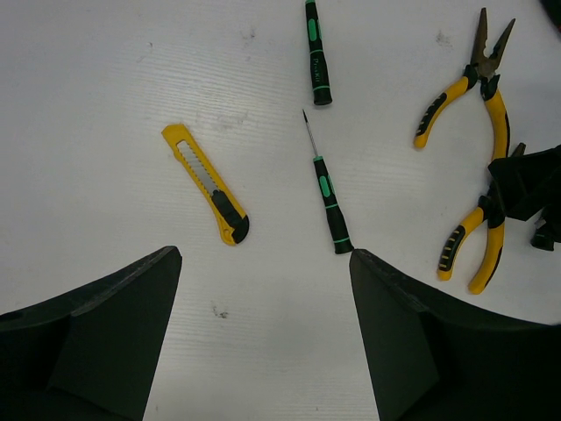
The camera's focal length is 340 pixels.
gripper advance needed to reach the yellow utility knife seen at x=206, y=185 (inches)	6
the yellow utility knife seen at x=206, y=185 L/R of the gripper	left
